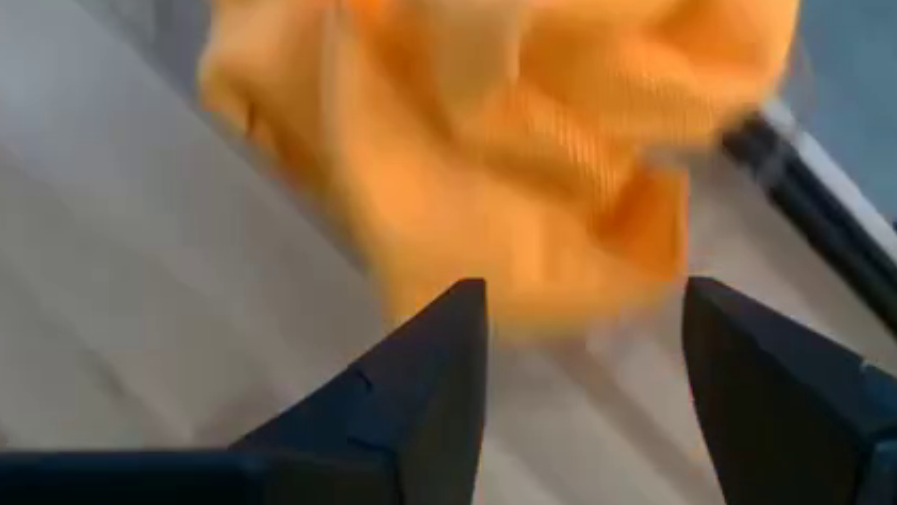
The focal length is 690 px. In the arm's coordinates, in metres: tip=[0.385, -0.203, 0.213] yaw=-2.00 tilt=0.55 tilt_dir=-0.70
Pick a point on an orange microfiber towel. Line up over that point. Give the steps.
Orange microfiber towel: pixel (501, 28)
Going straight down, the gripper lands at: (505, 308)
Offset right in the image ≈ -0.006 m
Offset up in the image ≈ 0.080 m
Image right, in the arm's axes = (cos(yaw), sin(yaw)) = (cos(-2.00), sin(-2.00)) = (-0.416, -0.909)
Image up, in the arm's axes = (-sin(yaw), cos(yaw)) = (0.909, -0.416)
Move = offset right × image right + offset up × image up = -0.006 × (-0.416, -0.909) + 0.080 × (0.909, -0.416) = (0.075, -0.028) m
Goal = tip + move = (0.385, -0.203) + (0.075, -0.028) = (0.460, -0.231) m
Length of the move = √(0.075² + (-0.028)²) = 0.080 m
Lined up before the move (within 0.02 m)? 0.080 ≥ 0.02, so no
